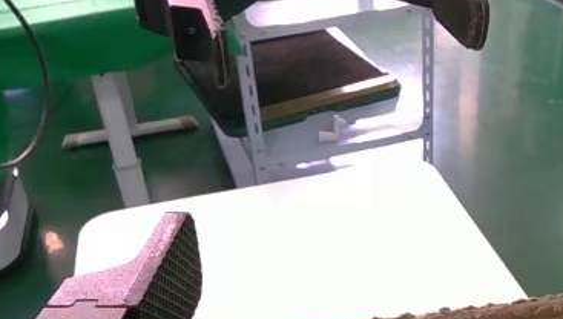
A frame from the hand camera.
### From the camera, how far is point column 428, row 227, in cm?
102.8 centimetres

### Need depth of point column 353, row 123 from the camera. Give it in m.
1.940 metres

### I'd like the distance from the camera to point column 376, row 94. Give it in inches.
79.3 inches

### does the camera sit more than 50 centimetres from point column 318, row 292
yes

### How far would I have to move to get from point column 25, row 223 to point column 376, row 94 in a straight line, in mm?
1147 millimetres

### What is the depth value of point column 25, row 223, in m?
2.164 metres

